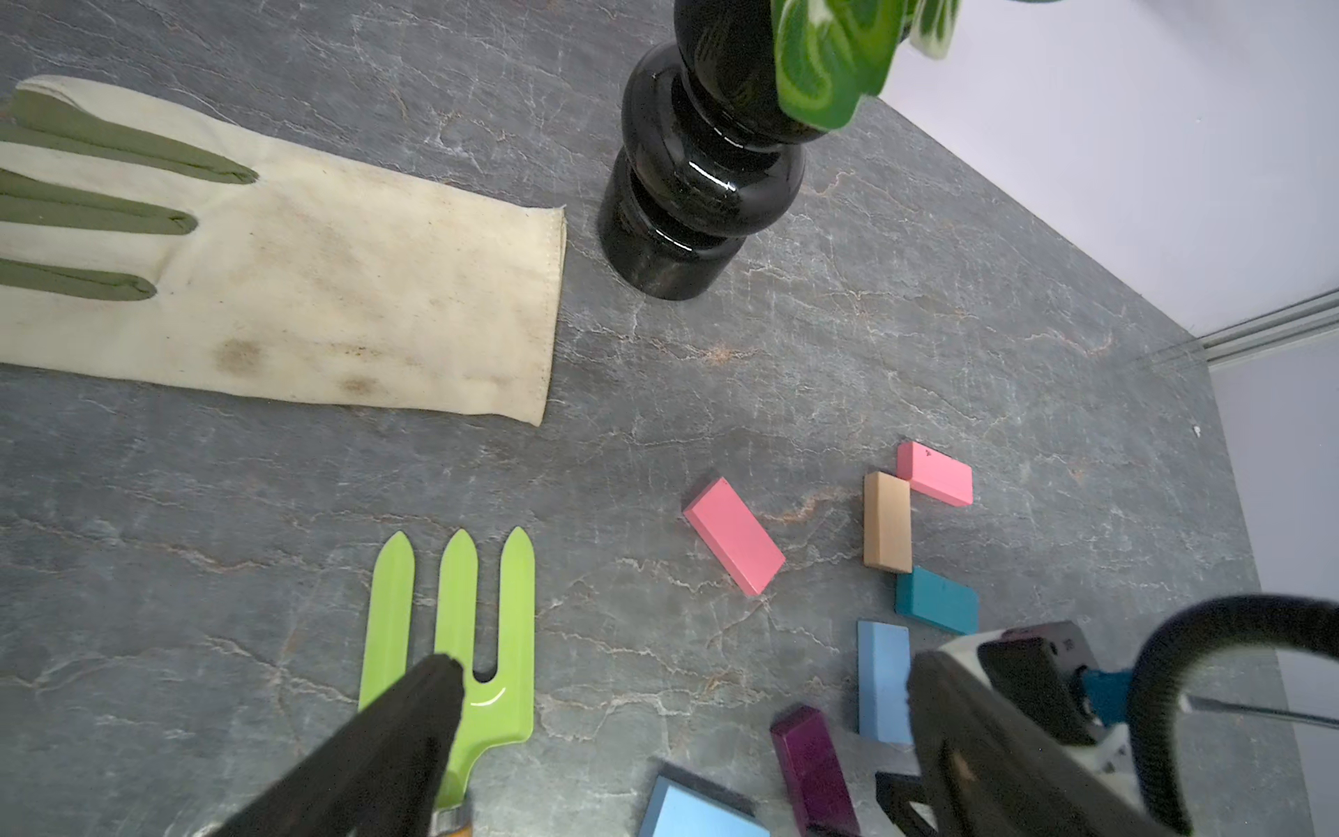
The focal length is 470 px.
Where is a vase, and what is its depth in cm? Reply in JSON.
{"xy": [708, 167], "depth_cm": 22.9}
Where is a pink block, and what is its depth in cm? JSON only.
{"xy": [736, 538], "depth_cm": 26.9}
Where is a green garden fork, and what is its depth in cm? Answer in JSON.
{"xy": [499, 702], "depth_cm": 21.2}
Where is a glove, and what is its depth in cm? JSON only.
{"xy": [211, 257], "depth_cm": 21.3}
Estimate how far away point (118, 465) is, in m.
0.19
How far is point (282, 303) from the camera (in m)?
0.22
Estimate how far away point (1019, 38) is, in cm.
43.4
